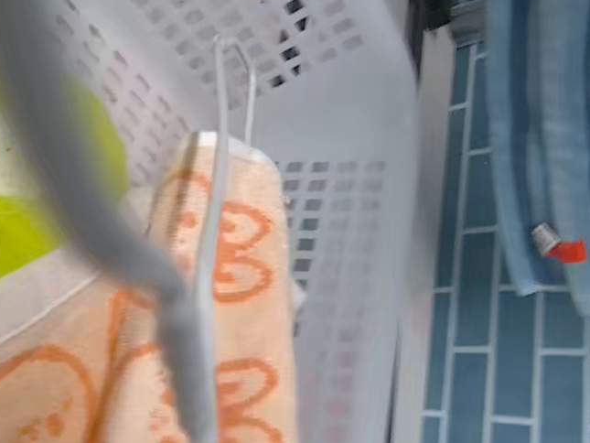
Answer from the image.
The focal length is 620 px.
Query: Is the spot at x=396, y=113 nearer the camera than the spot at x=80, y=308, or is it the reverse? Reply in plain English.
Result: The spot at x=80, y=308 is the nearer one.
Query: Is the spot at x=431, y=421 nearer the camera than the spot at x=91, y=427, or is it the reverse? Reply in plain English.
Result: The spot at x=91, y=427 is the nearer one.
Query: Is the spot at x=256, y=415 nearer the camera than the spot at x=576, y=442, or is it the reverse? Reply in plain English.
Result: The spot at x=256, y=415 is the nearer one.
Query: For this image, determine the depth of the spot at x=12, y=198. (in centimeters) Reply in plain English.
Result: Approximately 20.2 cm.
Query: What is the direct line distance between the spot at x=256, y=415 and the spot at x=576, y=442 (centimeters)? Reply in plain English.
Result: Roughly 46.7 cm.
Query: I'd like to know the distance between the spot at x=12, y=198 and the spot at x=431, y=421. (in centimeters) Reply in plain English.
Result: 52.1 cm
